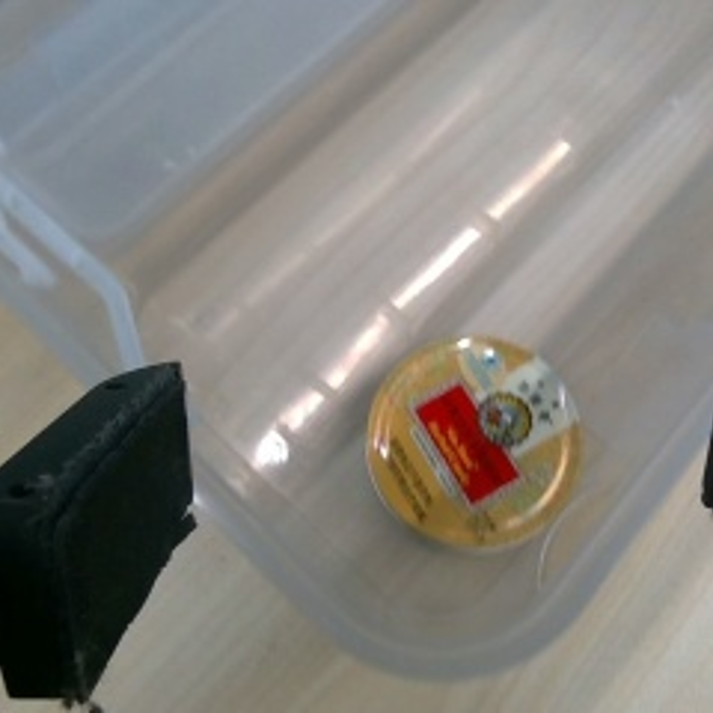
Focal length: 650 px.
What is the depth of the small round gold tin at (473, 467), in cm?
21.3
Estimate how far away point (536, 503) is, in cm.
20.3
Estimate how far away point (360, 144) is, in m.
0.283
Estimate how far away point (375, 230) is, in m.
0.267
